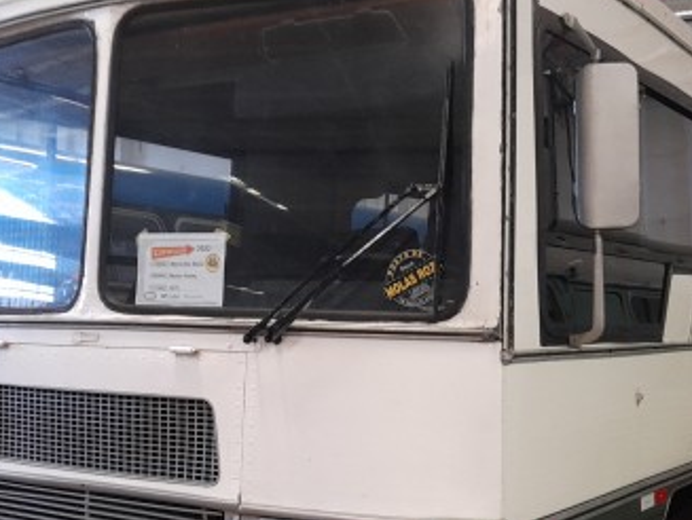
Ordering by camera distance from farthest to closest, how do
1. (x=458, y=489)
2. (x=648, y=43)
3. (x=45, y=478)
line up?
(x=648, y=43) > (x=45, y=478) > (x=458, y=489)

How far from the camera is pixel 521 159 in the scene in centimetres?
319

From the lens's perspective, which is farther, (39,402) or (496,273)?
(39,402)

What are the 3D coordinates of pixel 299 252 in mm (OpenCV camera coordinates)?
(-138, -21, 3267)

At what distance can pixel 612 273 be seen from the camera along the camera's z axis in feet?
12.5

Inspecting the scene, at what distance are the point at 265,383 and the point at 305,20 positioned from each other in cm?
109

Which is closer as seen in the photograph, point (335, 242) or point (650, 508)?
point (335, 242)

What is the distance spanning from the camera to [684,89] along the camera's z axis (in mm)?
4647

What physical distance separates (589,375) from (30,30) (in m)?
2.24

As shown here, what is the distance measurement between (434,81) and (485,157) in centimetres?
28

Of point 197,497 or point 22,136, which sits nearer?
point 197,497

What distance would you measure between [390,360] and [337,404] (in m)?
0.20

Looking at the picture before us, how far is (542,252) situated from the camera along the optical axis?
10.7ft

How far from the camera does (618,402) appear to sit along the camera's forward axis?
3808mm

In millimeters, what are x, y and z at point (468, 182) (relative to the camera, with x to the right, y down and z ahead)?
(340, -212, 3086)

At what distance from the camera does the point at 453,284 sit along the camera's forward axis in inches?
120

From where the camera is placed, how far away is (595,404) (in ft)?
11.9

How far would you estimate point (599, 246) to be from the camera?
3.50 metres

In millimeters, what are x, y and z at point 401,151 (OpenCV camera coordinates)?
(157, -310, 3193)

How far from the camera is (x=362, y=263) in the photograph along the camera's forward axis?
316 centimetres

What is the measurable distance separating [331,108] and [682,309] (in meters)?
1.91

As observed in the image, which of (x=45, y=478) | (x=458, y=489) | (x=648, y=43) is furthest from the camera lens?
(x=648, y=43)

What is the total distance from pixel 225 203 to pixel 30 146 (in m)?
0.88
